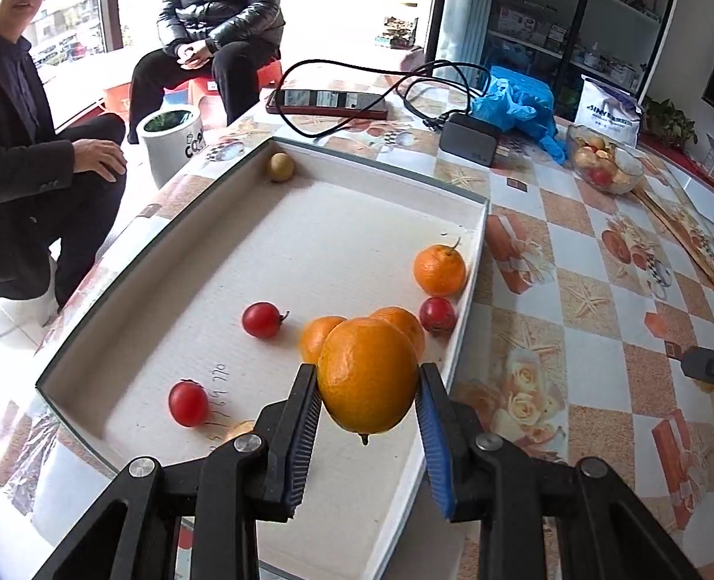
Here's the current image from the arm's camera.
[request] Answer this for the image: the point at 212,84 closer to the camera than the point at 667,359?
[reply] No.
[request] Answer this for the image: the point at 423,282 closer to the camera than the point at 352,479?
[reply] No.
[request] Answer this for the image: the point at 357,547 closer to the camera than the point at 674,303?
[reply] Yes.
